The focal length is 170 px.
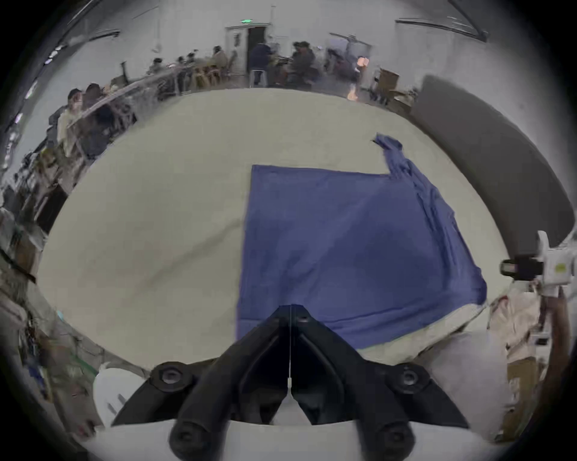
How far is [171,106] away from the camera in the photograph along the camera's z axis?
801 millimetres

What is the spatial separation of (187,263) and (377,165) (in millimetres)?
538

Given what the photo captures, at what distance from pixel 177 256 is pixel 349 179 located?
15.84 inches

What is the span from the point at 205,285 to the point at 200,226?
0.11m

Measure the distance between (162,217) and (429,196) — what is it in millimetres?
697

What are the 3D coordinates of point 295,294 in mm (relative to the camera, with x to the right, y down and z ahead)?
(9, 92, 237)

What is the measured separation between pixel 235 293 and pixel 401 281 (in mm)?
284

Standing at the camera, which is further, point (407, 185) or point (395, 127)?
point (395, 127)

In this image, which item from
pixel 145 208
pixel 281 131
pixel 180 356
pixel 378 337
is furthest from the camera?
pixel 281 131

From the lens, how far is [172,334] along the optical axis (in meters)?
0.18

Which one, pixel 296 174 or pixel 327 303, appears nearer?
pixel 327 303

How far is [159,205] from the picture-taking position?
12.19 inches

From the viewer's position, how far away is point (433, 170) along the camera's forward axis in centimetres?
51.1

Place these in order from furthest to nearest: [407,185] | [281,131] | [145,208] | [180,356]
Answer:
[281,131] > [407,185] > [145,208] > [180,356]

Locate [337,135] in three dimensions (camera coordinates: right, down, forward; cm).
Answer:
(17.2, -34.0, 53.2)

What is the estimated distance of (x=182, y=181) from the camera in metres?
0.35

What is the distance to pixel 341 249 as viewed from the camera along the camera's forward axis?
28.5 centimetres

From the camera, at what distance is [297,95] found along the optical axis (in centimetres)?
85.2

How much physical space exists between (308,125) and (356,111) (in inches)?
18.56

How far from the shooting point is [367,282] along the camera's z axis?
0.838ft

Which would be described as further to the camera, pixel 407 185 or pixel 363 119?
pixel 363 119

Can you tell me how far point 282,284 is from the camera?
24.3cm

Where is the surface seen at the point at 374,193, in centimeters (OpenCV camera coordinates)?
(20.6, -9.1, 37.3)
